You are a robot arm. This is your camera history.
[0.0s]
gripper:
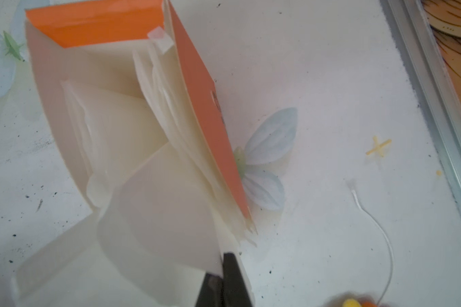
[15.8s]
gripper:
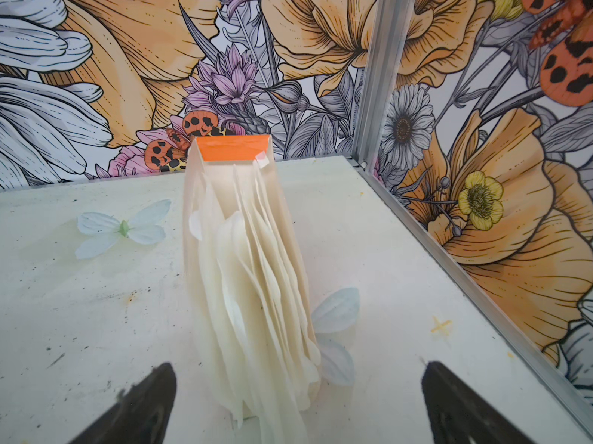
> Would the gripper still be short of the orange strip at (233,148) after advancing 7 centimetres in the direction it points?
Yes.
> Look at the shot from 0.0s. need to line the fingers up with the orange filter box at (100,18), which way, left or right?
Left.
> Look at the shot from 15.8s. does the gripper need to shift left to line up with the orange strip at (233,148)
Yes.
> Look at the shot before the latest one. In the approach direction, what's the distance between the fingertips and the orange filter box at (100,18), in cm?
Approx. 3.4 centimetres.
